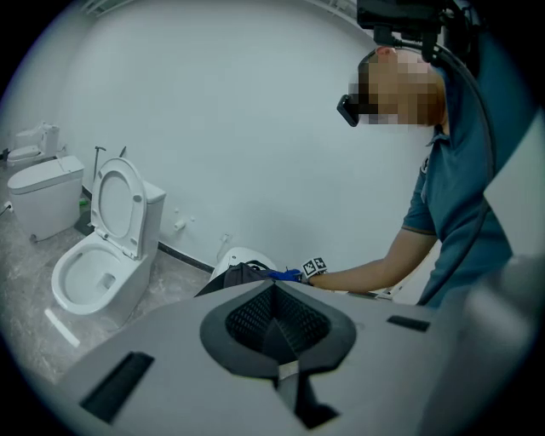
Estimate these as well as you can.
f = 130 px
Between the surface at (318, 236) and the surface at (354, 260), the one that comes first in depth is the surface at (318, 236).
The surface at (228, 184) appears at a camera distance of 803 mm.
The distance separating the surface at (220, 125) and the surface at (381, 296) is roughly 3109 mm.
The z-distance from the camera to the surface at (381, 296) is 1619 mm.
